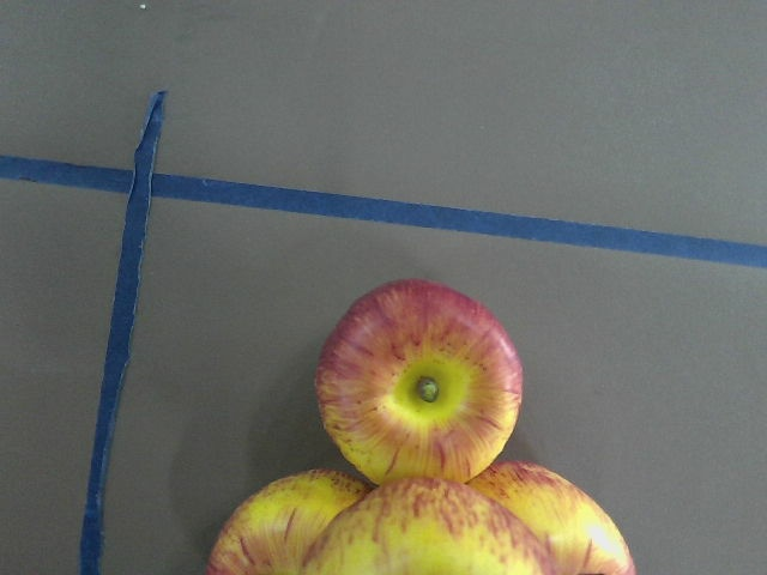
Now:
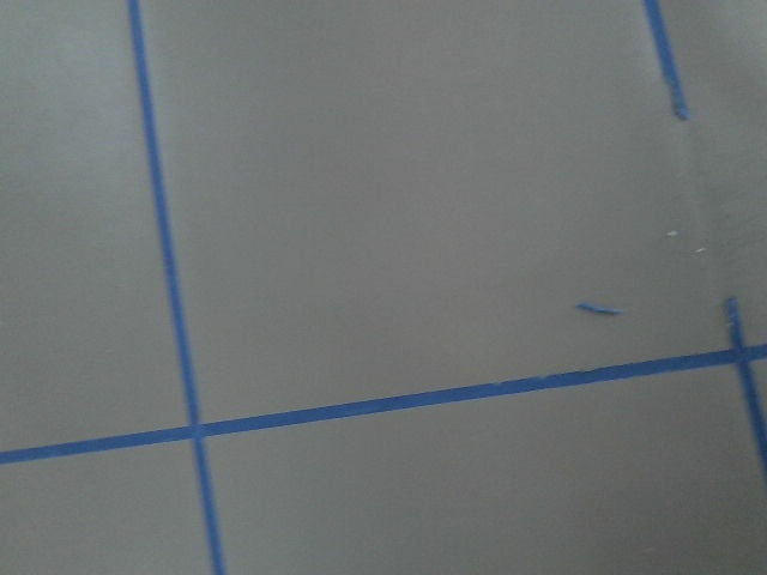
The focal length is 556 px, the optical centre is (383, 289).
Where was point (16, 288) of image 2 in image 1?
out of view
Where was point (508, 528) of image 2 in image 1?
out of view
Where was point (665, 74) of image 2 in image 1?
out of view
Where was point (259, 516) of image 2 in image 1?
out of view
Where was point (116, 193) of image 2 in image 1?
out of view
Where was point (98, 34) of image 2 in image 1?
out of view
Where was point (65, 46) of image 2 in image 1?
out of view
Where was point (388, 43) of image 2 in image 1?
out of view
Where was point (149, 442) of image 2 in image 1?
out of view
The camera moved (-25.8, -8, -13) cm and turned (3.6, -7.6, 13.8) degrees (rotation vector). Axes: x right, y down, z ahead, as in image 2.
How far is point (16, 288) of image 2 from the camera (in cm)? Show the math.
Same point in image 1: out of view, so can't triangulate
Depth ≈ 44.0 cm
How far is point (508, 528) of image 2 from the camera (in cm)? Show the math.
Same point in image 1: out of view, so can't triangulate
Depth ≈ 38.0 cm
